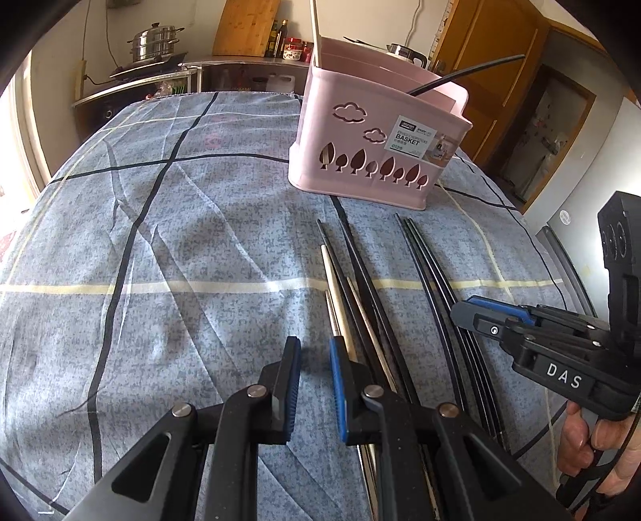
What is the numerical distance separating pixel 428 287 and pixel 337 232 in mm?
81

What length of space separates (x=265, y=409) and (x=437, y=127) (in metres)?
0.22

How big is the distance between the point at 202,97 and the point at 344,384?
1.657ft

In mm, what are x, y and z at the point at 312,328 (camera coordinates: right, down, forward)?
(-3, 27, 135)

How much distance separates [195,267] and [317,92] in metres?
0.15

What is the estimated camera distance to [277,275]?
0.15 metres

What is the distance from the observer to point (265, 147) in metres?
0.24

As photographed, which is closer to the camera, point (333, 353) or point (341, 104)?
point (333, 353)

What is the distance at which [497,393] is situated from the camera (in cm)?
13.2

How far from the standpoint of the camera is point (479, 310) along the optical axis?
0.14 meters

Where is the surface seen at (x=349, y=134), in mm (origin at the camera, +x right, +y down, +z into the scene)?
(26, -116, 170)

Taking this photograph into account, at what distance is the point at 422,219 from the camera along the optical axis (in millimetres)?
222

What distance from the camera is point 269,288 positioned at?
0.471 ft

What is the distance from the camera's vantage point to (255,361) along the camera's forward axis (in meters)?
0.12

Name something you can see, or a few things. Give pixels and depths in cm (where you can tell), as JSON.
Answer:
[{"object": "steel pot", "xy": [154, 41]}, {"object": "pale chopstick", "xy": [316, 28]}, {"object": "pink divided basket", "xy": [376, 132], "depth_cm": 16.8}, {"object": "cloth-covered table", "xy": [160, 261], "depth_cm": 13.5}, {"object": "black chopstick", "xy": [466, 71]}, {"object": "wooden cutting board", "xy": [244, 28]}]

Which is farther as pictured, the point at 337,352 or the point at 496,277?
the point at 496,277

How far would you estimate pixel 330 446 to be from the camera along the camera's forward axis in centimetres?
10.1

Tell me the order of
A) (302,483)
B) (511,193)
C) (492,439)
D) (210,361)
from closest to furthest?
1. (492,439)
2. (302,483)
3. (210,361)
4. (511,193)
